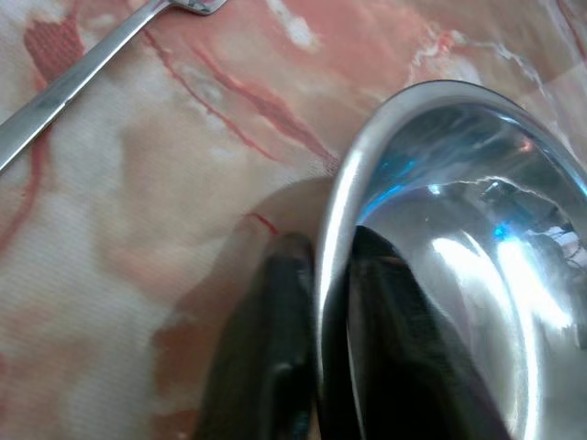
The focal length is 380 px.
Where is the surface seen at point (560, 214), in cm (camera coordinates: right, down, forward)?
(11.3, -0.3, 15.9)

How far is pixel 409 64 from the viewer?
192mm

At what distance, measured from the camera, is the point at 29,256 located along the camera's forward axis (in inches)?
3.38

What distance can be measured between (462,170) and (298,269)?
11.0 cm

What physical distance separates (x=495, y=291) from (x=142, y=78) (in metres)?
0.162

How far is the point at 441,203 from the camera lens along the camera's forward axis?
0.159 m

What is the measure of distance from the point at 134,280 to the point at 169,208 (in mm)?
22

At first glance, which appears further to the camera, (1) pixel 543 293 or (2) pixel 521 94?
(2) pixel 521 94

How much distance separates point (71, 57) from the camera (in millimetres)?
105

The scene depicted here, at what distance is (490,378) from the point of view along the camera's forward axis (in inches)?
5.93

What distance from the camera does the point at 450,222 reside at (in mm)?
161

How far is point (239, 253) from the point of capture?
11.1 cm

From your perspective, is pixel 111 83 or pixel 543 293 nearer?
pixel 111 83

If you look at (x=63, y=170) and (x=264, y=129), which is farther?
(x=264, y=129)

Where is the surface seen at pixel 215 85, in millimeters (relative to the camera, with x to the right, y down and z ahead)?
(-28, -47, 127)

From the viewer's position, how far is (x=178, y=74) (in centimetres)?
12.1

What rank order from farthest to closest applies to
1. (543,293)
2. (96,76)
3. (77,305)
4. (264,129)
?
(543,293)
(264,129)
(96,76)
(77,305)

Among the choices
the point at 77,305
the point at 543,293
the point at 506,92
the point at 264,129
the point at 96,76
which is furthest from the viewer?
the point at 506,92

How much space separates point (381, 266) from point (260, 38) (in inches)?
4.42

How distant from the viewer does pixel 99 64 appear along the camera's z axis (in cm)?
10.8

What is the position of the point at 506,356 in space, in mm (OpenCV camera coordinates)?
(89, 57, 158)

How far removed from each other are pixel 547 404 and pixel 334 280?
5.43 inches
